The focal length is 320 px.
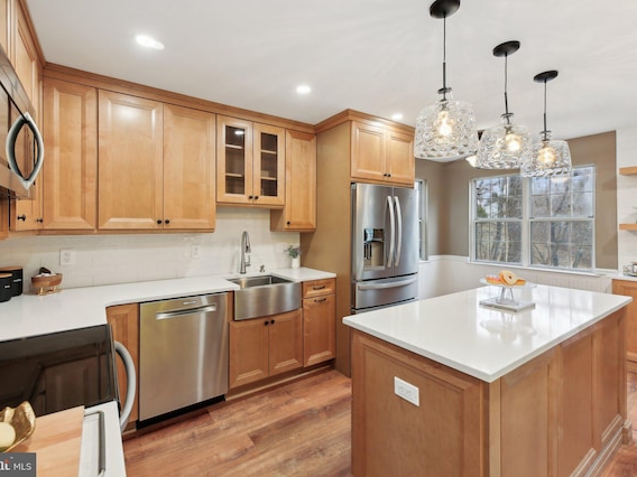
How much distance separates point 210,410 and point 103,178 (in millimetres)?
1921

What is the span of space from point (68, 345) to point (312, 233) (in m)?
2.46

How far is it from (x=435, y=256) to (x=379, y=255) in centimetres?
209

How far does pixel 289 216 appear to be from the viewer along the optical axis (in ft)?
10.7

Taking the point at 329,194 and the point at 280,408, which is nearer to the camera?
the point at 280,408

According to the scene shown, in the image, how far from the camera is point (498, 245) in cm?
443

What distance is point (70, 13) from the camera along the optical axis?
1659mm

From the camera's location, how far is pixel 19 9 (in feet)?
5.07

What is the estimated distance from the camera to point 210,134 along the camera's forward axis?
278cm

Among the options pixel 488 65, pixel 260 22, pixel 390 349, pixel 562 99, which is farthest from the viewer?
pixel 562 99

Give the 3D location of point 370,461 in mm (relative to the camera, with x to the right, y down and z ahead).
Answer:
(251, 1075, 1541)

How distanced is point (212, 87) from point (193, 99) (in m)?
0.27

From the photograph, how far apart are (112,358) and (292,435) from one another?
57.5 inches

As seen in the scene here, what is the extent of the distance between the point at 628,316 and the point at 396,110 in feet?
9.90

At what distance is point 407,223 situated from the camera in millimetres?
3324

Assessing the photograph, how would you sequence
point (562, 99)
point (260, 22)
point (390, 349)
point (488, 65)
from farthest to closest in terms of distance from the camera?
point (562, 99)
point (488, 65)
point (260, 22)
point (390, 349)

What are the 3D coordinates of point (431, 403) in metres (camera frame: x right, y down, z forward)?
(0.45, 0.65, 1.27)

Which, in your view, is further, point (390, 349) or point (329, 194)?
point (329, 194)

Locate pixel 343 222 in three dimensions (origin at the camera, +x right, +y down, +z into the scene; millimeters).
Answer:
(239, -153, 3040)

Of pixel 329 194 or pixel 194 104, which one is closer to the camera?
pixel 194 104

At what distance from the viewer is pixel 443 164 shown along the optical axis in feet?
16.2

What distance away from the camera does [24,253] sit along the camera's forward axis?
2.30 m

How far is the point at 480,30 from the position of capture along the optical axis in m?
1.77
